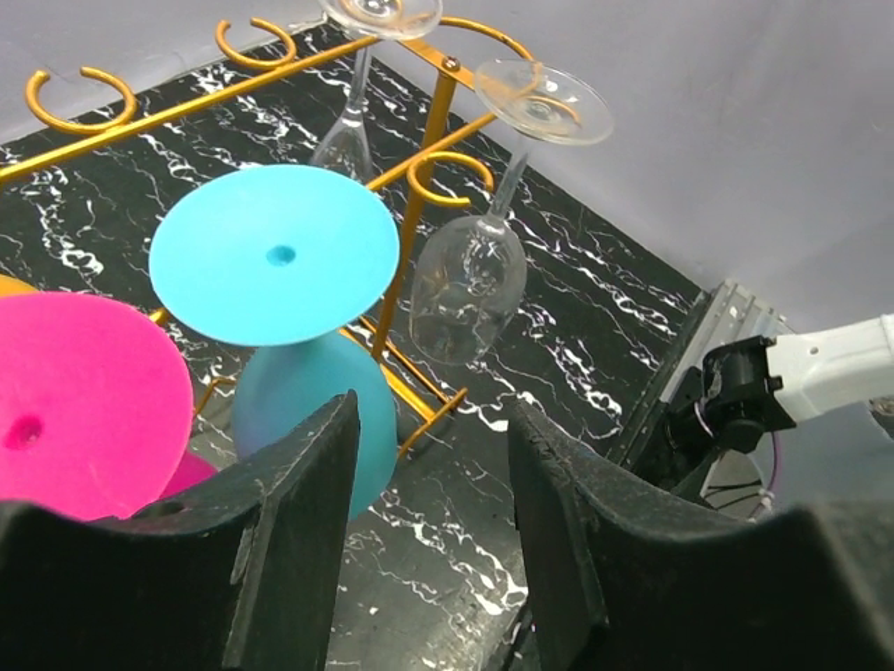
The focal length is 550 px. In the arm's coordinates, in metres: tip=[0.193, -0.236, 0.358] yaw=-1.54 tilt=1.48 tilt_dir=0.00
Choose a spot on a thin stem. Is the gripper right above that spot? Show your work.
Thin stem: at (497, 213)
Where the gripper would land: (308, 606)
Error right in the image ≈ 0.054 m
Error up in the image ≈ 0.158 m
Image right, in the arm's axes = (cos(yaw), sin(yaw)) = (cos(-1.54), sin(-1.54)) = (0.031, -1.000)
Image up, in the arm's axes = (-sin(yaw), cos(yaw)) = (1.000, 0.031)
Move = error right · image right + error up · image up = 0.054 · (0.031, -1.000) + 0.158 · (1.000, 0.031) = (0.160, -0.049) m
Target = tip + move = (0.193, -0.236) + (0.160, -0.049) = (0.353, -0.285) m
Distance to move = √(0.160² + (-0.049)²) = 0.167 m
Lined up (within 0.02 m)? 0.167 ≥ 0.02, so no
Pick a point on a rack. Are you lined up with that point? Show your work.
Rack: at (416, 168)
Where the gripper would land: (308, 606)
Error right in the image ≈ -0.004 m
Error up in the image ≈ 0.113 m
Image right, in the arm's axes = (cos(yaw), sin(yaw)) = (cos(-1.54), sin(-1.54)) = (0.031, -1.000)
Image up, in the arm's axes = (-sin(yaw), cos(yaw)) = (1.000, 0.031)
Move = error right · image right + error up · image up = -0.004 · (0.031, -1.000) + 0.113 · (1.000, 0.031) = (0.113, 0.008) m
Target = tip + move = (0.193, -0.236) + (0.113, 0.008) = (0.306, -0.228) m
Distance to move = √(0.113² + 0.008²) = 0.113 m
Lined up (within 0.02 m)? 0.113 ≥ 0.02, so no
